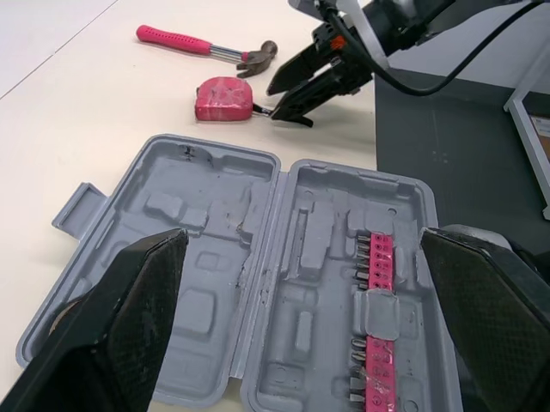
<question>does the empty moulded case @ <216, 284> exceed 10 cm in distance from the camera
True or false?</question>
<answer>True</answer>
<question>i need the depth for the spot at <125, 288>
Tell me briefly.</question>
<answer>6.3 cm from the camera.</answer>
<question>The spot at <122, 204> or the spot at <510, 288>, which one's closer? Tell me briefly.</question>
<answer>I'd say the spot at <510, 288>.</answer>
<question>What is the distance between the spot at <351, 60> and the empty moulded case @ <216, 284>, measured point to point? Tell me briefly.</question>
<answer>I get 20.7 cm.</answer>
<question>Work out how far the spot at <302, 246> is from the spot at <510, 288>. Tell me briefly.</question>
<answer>Around 18.3 cm, point to point.</answer>
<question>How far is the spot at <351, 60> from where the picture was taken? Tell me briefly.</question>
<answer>Its depth is about 27.8 cm.</answer>
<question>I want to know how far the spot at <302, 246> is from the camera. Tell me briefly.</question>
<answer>Around 24.5 cm.</answer>
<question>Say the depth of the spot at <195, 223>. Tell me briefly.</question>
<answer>That's 25.4 cm.</answer>
